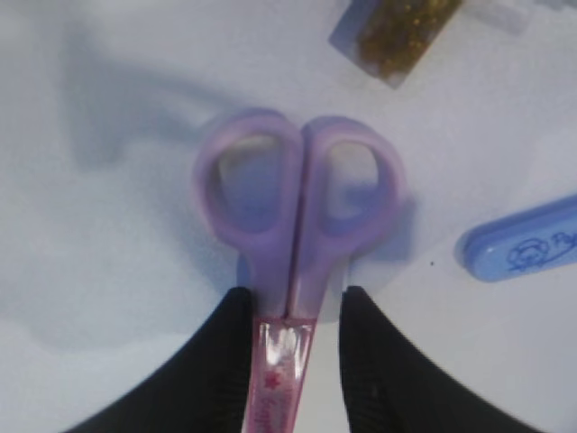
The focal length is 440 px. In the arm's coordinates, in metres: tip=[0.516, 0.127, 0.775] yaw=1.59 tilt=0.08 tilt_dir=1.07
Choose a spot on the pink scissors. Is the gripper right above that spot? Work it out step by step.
Pink scissors: pixel (293, 244)
Going straight down, the gripper lands at: (296, 317)
Offset right in the image: about -0.001 m
Offset up in the image: about 0.024 m
Image right, in the arm's axes = (cos(yaw), sin(yaw)) = (cos(1.59), sin(1.59)) = (-0.019, 1.000)
Image up, in the arm's axes = (-sin(yaw), cos(yaw)) = (-1.000, -0.019)
Move = offset right * image right + offset up * image up = -0.001 * (-0.019, 1.000) + 0.024 * (-1.000, -0.019) = (-0.024, -0.001) m
New position = tip + move = (0.516, 0.127) + (-0.024, -0.001) = (0.492, 0.126) m
Length of the move = sqrt((-0.024)^2 + (-0.001)^2) = 0.024 m
Lined up (within 0.02 m)? 0.024 >= 0.02, so no
